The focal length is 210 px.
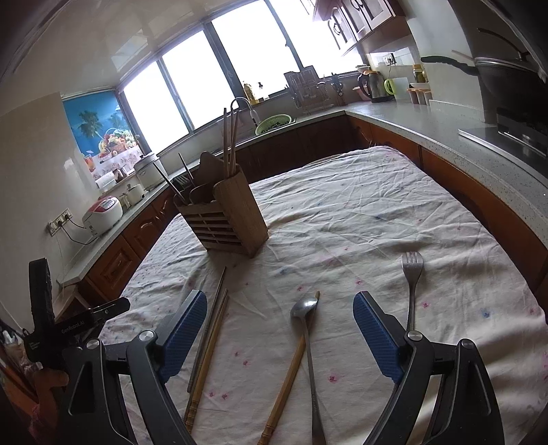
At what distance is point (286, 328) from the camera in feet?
0.736

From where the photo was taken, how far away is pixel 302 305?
235mm

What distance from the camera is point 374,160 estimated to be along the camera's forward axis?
48.0 cm

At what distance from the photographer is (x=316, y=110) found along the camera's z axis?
1498mm

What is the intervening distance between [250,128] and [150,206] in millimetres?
1122

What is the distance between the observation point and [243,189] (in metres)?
0.332

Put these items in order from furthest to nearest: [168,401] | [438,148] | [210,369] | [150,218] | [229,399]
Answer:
[150,218], [438,148], [210,369], [229,399], [168,401]

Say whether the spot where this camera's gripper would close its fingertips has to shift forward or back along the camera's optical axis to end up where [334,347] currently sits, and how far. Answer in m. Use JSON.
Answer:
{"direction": "forward", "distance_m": 0.053}

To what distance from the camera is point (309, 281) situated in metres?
0.268

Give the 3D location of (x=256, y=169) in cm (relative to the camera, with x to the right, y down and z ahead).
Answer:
(-15.8, -47.5, 147.8)

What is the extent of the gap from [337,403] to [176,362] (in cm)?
14.7

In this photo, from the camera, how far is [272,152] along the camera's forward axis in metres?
1.391

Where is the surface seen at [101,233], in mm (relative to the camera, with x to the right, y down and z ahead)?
(-1223, -13, 1083)

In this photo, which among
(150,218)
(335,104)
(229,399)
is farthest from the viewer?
(335,104)

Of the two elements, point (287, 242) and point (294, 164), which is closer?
point (287, 242)

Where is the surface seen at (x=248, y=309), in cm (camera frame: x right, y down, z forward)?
(-4.0, 9.9, 26.7)

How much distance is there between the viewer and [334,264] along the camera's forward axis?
274mm

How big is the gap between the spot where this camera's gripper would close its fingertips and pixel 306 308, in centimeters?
11.2

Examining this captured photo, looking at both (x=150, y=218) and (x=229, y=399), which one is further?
(x=150, y=218)

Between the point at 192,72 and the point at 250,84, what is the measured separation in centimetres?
71.6

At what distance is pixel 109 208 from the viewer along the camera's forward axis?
1.059m

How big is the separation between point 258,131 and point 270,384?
5.573ft

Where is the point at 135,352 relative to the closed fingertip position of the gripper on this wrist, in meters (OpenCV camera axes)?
(-0.056, 0.009, -0.071)

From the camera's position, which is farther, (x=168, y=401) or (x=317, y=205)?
(x=317, y=205)

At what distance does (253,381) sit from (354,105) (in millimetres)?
1604

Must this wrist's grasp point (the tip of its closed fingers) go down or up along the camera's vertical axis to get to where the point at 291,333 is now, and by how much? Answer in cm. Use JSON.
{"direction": "down", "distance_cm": 7.3}

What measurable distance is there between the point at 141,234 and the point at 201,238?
3.421 feet
